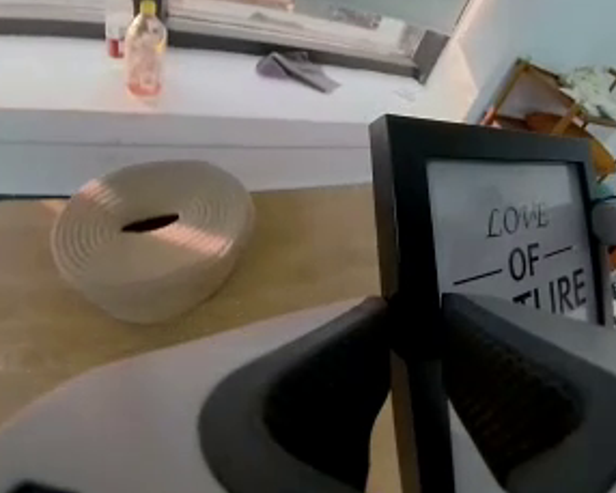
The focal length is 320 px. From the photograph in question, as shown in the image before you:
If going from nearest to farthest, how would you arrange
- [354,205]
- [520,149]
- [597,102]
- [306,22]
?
1. [520,149]
2. [354,205]
3. [597,102]
4. [306,22]

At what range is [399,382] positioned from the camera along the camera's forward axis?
0.124m

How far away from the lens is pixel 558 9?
2.152 feet

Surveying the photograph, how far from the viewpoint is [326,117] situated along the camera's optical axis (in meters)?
0.903

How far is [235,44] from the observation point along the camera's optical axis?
3.091ft

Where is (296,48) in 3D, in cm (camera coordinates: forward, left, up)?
(99.5, 7.5, 65.7)

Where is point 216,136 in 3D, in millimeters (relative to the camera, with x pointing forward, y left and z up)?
(843, 248, 270)

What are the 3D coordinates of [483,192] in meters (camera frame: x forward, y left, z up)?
(0.117, -0.069, 0.019)

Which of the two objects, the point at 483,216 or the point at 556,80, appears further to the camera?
the point at 556,80

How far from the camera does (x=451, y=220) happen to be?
11.6 cm

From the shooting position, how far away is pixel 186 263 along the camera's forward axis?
1.321 feet

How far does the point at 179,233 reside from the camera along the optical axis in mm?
423

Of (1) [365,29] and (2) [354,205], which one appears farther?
(1) [365,29]

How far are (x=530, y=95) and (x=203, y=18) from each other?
129.8 cm

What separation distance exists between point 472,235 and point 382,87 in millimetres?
1157

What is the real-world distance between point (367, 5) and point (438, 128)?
991mm

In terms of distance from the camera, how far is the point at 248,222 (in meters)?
0.444

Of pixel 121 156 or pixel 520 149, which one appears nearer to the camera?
pixel 520 149

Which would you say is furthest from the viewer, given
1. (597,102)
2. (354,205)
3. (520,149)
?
(597,102)

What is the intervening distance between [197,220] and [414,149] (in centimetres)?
37.0

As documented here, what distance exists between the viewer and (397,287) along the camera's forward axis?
0.116 m

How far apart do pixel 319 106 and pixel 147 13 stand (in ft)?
1.711
